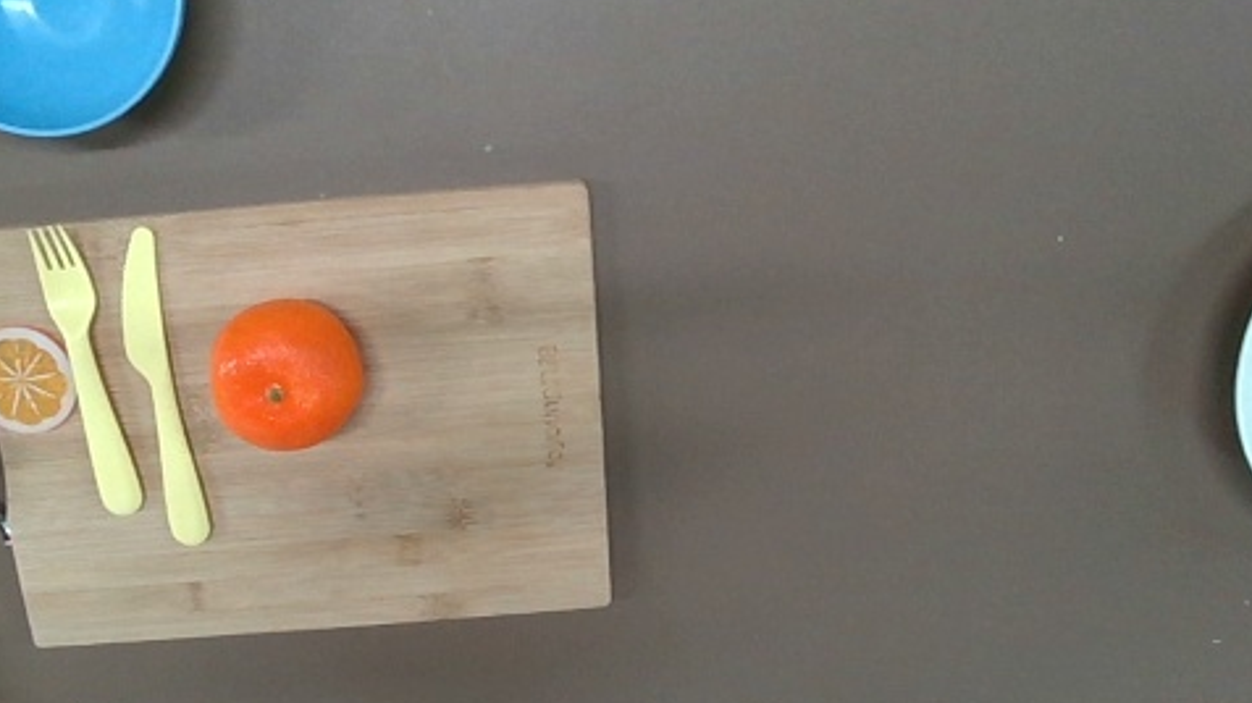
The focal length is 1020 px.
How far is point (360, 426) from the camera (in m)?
0.55
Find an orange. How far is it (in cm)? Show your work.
Location: (287, 373)
Edges: (211, 375), (363, 375)
Size in pixels = 363 - 211 = 152 px
Physical size ≈ 7.3 cm
Distance = focal length × physical size / size in pixels = 1020 × 7.3 / 152 = 49.0 cm
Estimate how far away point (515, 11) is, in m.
0.51
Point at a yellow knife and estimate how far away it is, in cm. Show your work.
Location: (140, 287)
Edges: (129, 242), (190, 543)
Size in pixels = √((190 - 129)² + (543 - 242)²) = 307 px
Physical size ≈ 16.7 cm
Distance = focal length × physical size / size in pixels = 1020 × 16.7 / 307 = 55.5 cm
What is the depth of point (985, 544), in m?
0.58
